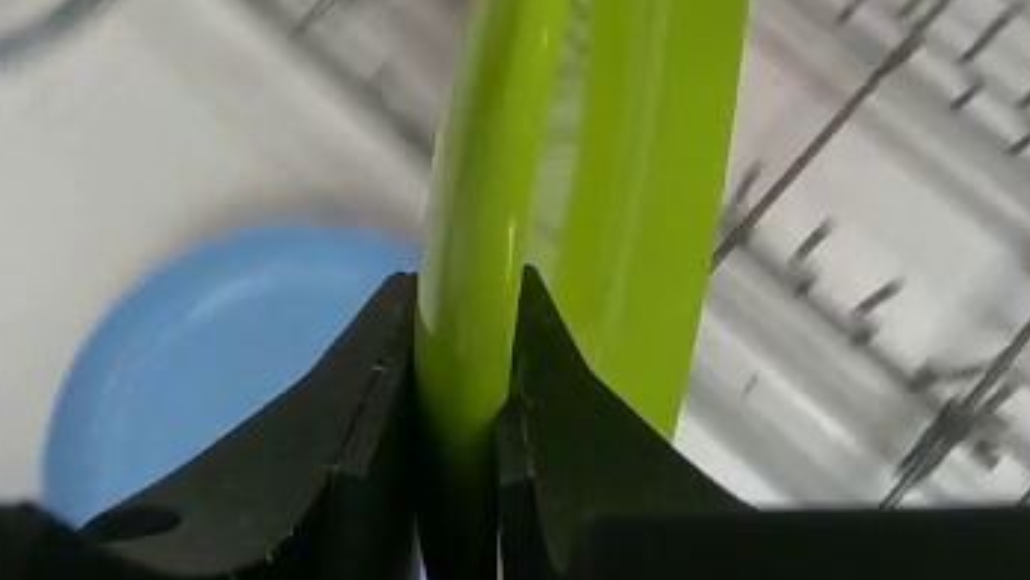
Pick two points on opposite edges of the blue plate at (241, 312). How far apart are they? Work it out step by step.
Physical size ≈ 15.7 cm
Edges: (41, 463), (354, 229)
Apparent size = √((354 − 41)² + (463 − 229)²) = 391 px
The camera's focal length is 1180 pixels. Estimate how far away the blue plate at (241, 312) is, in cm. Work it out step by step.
Depth = focal length × physical size / apparent size = 1180 × 15.7 / 391 = 47.4 cm
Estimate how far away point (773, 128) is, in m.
0.504
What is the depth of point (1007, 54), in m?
0.505
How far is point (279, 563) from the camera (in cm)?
6.2
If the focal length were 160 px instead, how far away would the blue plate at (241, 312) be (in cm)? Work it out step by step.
Depth = focal length × physical size / apparent size = 160 × 15.7 / 391 = 6.4 cm
